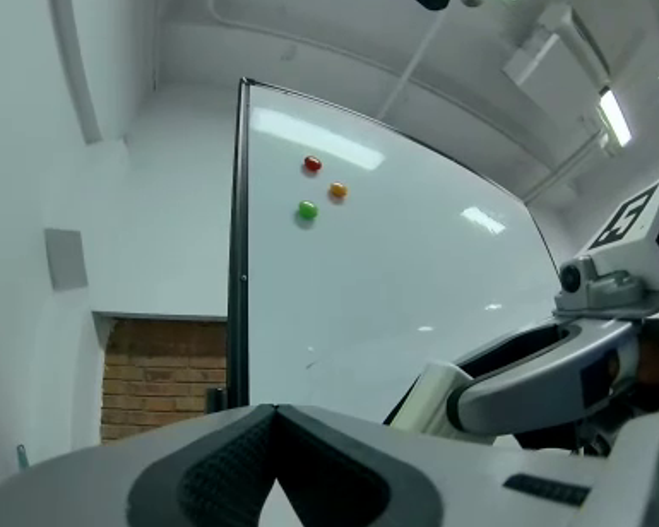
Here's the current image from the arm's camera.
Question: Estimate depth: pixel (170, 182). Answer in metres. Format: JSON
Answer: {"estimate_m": 1.039}

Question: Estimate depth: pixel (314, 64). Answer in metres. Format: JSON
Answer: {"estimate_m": 1.605}

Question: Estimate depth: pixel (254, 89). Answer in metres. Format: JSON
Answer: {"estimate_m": 0.450}

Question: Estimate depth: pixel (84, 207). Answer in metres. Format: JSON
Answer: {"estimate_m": 0.660}

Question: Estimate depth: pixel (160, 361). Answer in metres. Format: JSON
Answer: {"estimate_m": 0.811}

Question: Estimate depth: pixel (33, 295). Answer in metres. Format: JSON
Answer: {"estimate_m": 0.474}

